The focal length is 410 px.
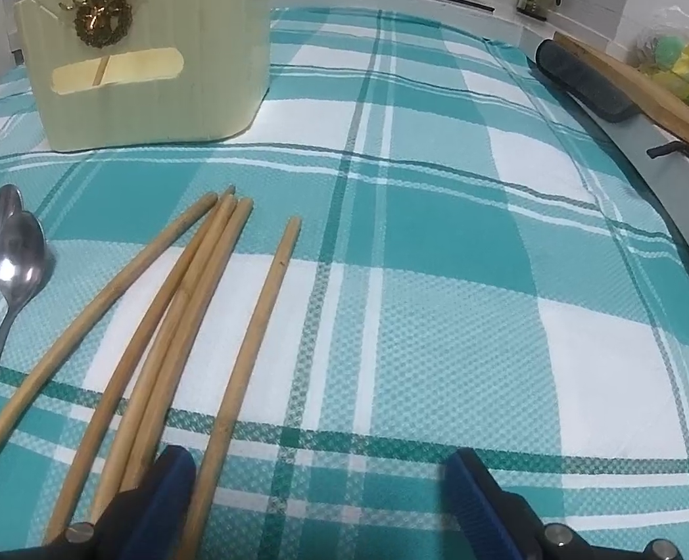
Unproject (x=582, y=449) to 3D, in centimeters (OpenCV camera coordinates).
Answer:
(9.0, 5.9, 12.2)

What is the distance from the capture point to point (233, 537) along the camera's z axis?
0.308 feet

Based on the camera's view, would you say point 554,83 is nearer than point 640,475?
No

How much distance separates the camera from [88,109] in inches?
8.18

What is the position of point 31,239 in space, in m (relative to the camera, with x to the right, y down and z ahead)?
(-0.139, -0.024, 0.141)

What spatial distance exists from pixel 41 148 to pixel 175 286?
214 millimetres

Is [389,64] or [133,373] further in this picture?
[389,64]

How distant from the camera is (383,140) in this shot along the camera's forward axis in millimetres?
252

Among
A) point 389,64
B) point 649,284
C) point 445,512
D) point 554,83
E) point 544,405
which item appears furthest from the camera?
point 554,83

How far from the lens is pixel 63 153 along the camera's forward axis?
0.230 meters

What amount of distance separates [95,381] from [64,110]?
20.1 centimetres

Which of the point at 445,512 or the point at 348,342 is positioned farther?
the point at 348,342

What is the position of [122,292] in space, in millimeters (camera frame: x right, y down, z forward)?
(-91, 3, 149)

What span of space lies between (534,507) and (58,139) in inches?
13.31

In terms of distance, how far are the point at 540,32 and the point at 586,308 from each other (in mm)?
598

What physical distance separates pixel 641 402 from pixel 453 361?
9.5cm

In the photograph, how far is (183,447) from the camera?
11.1cm

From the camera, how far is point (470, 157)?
0.252m

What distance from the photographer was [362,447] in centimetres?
11.8

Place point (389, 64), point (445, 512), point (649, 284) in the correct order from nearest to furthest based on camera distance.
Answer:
point (445, 512), point (649, 284), point (389, 64)

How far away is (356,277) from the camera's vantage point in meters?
0.167

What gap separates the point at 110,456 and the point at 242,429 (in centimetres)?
4.4

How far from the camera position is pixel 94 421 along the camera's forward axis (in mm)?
109
